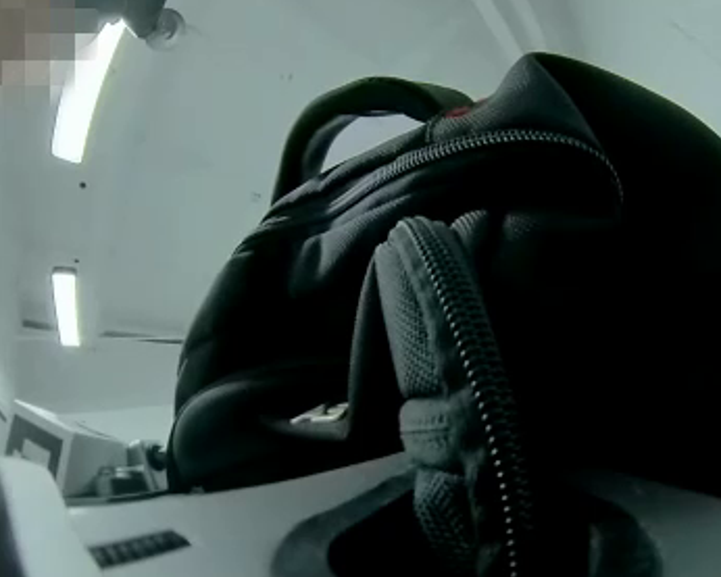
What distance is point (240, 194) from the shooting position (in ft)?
9.238

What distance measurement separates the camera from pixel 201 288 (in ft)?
12.406

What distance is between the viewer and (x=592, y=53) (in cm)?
134.4

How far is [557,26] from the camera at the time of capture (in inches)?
59.93

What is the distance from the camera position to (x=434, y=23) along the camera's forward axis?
5.850 ft

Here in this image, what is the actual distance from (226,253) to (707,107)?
3.876 m

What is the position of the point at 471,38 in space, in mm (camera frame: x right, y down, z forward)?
(664, -1864, 1884)

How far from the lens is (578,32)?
1.327m

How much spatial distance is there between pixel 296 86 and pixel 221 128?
0.613 m

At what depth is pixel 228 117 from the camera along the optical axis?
7.163ft

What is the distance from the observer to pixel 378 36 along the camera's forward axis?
1847 mm

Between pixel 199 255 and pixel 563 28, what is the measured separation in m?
3.701

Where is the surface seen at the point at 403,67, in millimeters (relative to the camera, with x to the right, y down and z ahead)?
(205, -1612, 2070)

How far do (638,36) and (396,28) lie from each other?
59.43 inches

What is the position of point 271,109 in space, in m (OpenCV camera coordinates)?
(-0.694, -1.254, 2.205)

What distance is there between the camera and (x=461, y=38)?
188.7 cm
